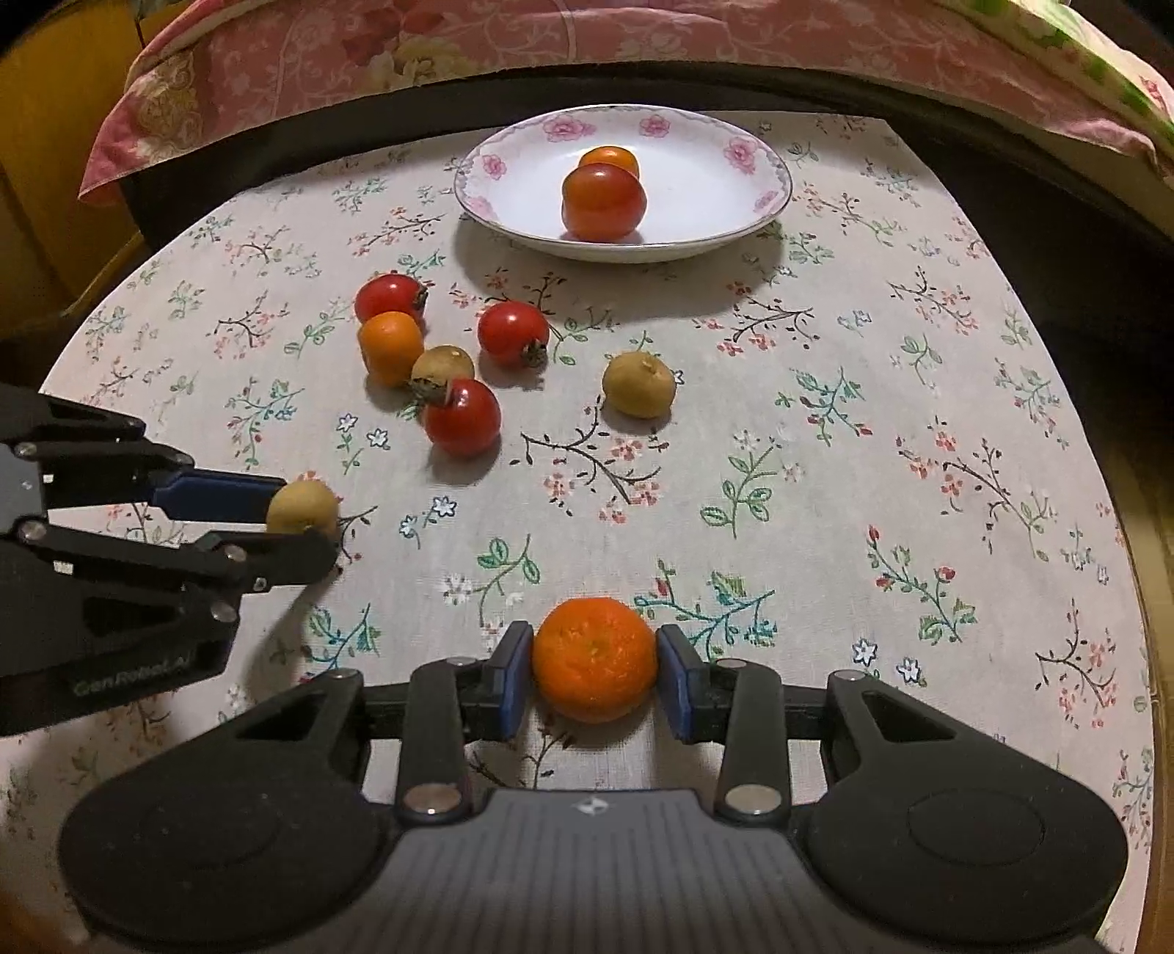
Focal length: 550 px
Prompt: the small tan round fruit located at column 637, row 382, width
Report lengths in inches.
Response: ~1.1 in

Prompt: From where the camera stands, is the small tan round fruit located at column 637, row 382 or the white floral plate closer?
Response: the small tan round fruit

